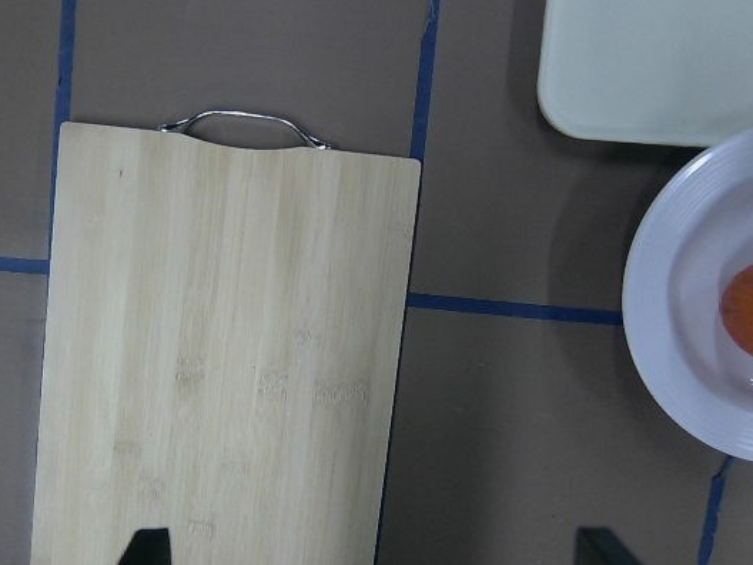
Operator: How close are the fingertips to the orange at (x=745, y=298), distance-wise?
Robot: I'd put it at 392 millimetres.
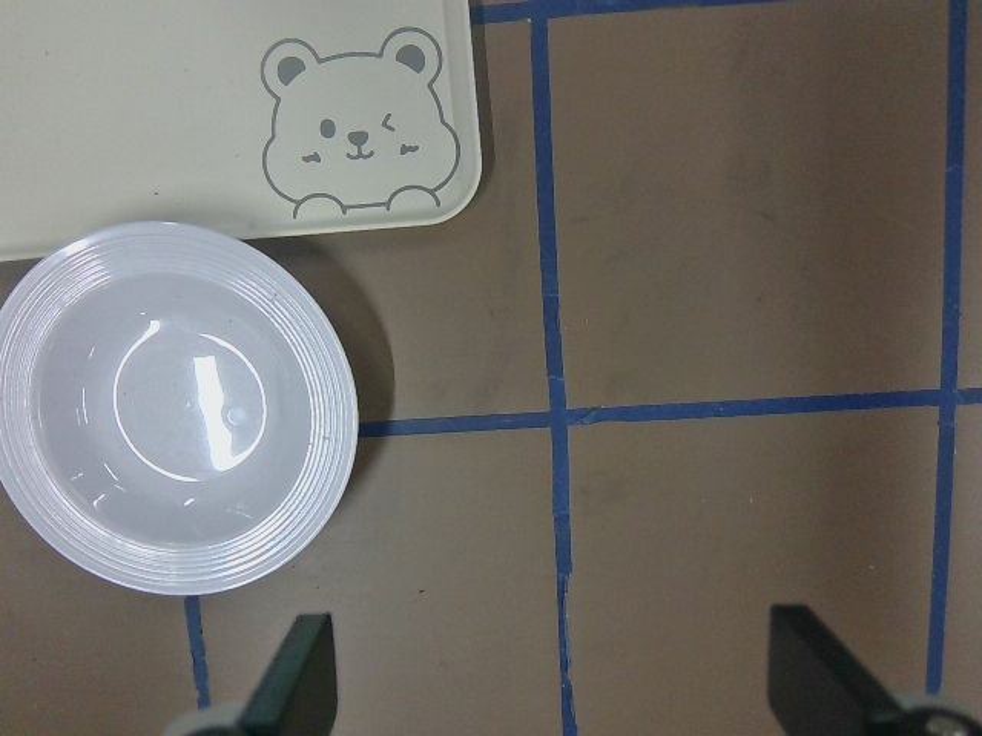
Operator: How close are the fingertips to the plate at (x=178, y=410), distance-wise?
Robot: I'd put it at 351 millimetres.
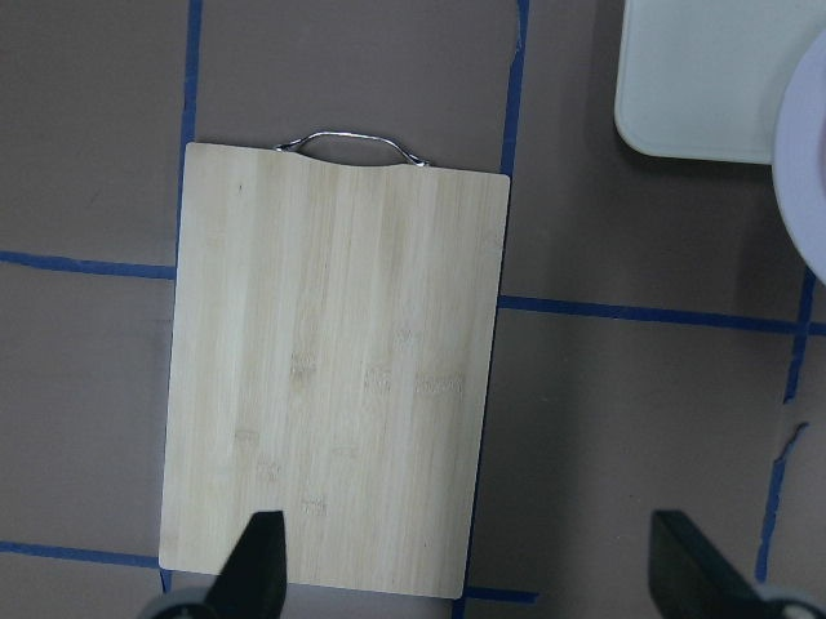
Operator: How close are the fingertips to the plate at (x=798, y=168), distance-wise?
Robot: I'd put it at 322 millimetres.
